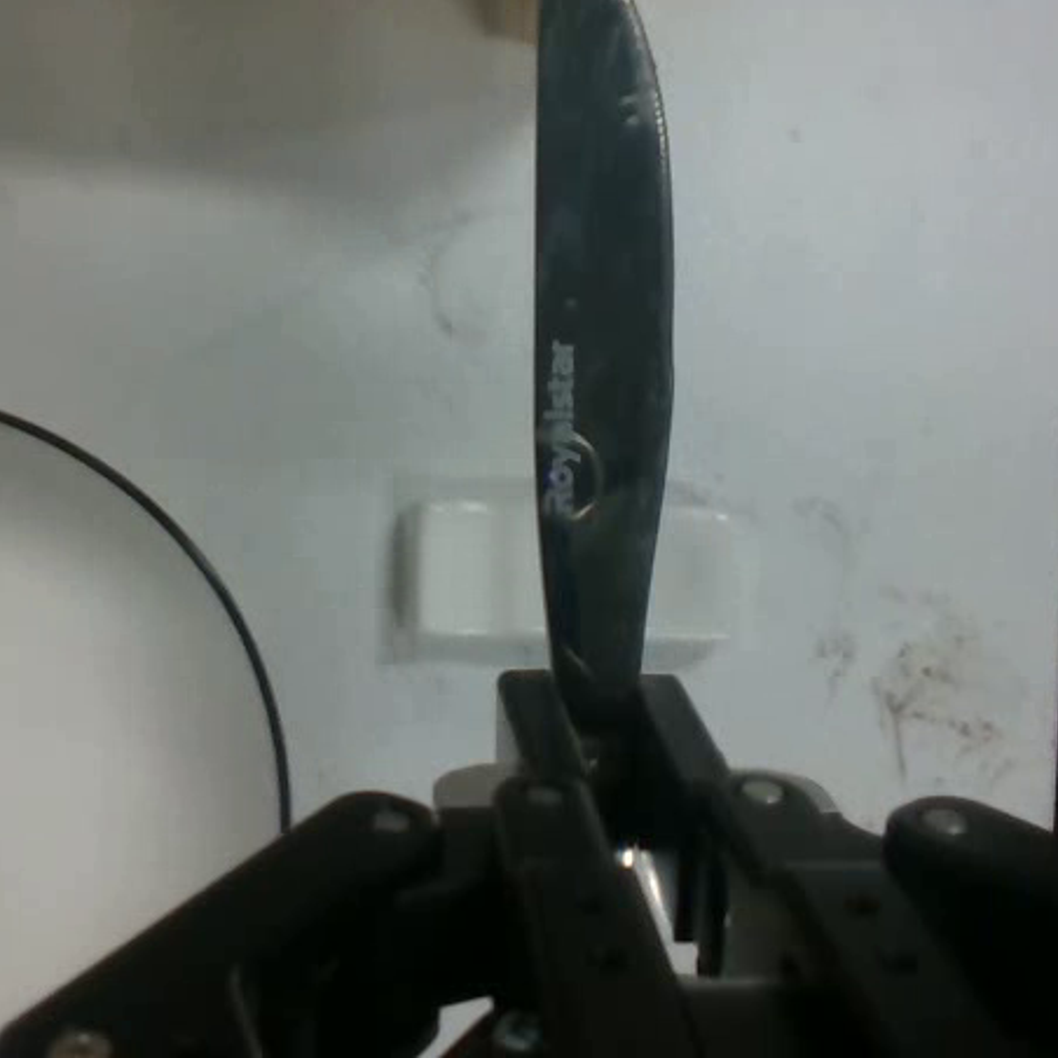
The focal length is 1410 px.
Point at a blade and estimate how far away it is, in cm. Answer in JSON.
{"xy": [602, 342], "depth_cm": 17.3}
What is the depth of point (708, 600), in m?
0.308
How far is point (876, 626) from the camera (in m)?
0.323
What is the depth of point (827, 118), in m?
0.338
